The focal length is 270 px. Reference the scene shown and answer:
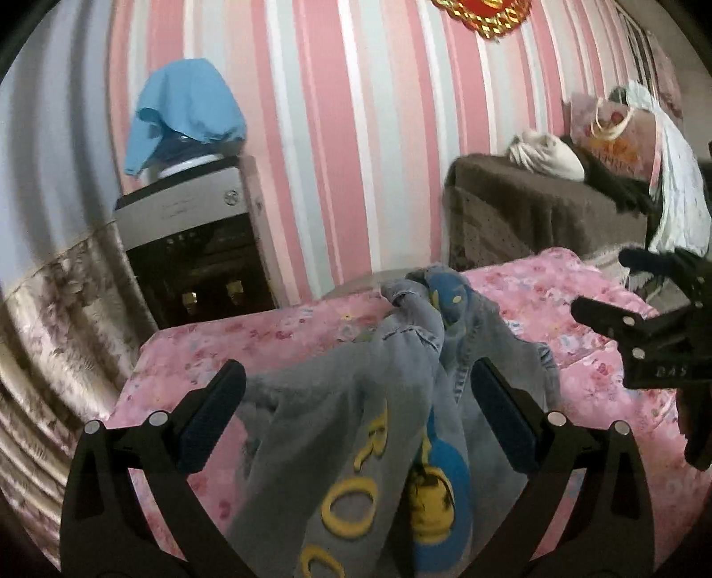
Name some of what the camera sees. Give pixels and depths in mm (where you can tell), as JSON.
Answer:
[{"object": "floral curtain", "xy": [53, 320]}, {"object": "crumpled grey denim jacket", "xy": [392, 400], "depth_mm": 164}, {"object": "pink floral bed", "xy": [213, 342], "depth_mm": 429}]

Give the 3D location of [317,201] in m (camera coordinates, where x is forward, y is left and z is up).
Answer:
(0.858, 0.122, 0.272)

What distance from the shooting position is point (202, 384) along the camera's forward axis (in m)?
0.342

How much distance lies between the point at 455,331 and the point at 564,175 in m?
0.771

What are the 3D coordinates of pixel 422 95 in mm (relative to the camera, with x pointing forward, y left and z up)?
(739, -221, 633)

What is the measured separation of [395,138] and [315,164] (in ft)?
0.899

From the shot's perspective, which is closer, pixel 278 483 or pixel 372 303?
pixel 278 483

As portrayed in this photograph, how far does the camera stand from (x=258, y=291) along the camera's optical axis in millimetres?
651

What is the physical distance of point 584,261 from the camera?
19.55 inches

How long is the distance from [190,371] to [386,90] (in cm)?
91.2

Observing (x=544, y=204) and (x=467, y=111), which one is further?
(x=467, y=111)

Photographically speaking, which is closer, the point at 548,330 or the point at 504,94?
the point at 548,330

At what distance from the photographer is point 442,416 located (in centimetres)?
19.0

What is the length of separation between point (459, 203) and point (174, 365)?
3.088 ft

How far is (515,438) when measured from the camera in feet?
0.216

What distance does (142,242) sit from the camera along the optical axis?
1.601ft

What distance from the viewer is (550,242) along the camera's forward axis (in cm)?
55.4

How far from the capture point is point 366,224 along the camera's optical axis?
3.043 feet
